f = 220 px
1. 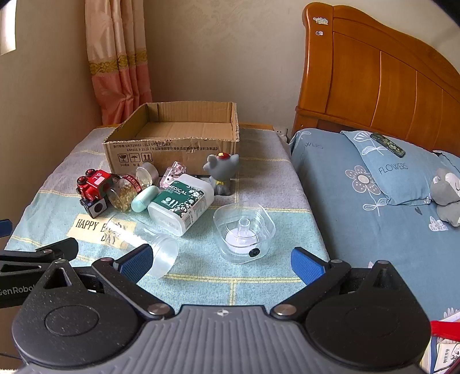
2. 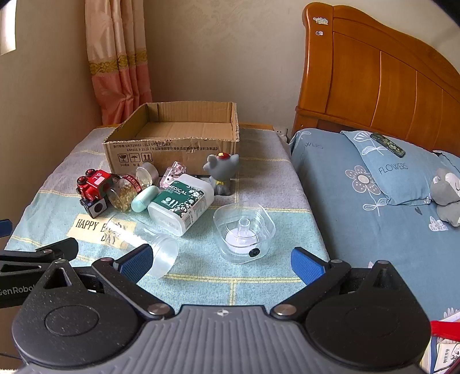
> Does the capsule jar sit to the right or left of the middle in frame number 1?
Left
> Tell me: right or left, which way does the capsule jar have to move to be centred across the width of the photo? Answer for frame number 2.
Right
